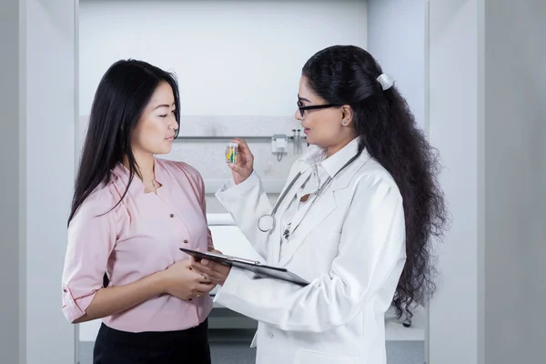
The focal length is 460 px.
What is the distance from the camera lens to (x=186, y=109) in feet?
16.6

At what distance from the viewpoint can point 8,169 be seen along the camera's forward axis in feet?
5.11

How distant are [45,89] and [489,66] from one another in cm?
166

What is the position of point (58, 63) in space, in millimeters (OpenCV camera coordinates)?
(-923, -511, 1979)

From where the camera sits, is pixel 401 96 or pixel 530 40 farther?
pixel 401 96

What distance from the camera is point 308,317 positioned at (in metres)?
1.20

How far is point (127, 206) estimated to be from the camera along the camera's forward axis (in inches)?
55.2

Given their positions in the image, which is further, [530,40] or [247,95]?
[247,95]

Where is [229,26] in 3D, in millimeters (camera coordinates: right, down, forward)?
(-473, -1697, 5023)

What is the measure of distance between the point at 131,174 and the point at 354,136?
71 centimetres

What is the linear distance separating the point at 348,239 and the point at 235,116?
3975 mm

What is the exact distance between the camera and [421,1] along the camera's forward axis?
11.8 feet

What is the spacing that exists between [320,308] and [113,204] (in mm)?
680

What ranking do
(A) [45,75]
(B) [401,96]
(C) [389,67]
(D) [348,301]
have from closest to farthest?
(D) [348,301]
(B) [401,96]
(A) [45,75]
(C) [389,67]

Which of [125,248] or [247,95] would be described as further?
[247,95]

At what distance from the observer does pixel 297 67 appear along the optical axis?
5.06 meters

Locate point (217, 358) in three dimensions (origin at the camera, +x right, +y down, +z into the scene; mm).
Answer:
(-383, 1205, 3143)

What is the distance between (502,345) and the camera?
144 cm

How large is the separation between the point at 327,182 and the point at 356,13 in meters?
4.14

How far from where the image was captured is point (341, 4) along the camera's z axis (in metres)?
5.05

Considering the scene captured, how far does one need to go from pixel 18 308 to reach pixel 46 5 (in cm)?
119

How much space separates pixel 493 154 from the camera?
1465mm

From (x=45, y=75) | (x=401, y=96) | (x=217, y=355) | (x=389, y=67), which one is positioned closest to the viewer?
(x=401, y=96)
